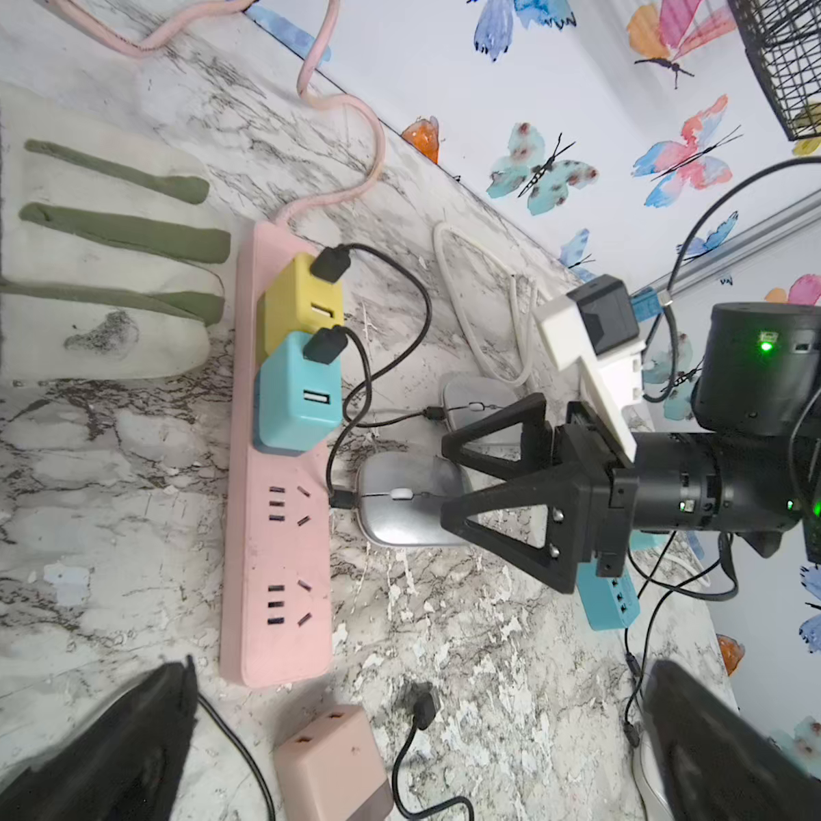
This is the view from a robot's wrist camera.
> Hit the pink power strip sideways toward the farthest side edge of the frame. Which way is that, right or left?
right
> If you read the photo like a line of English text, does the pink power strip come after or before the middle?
before
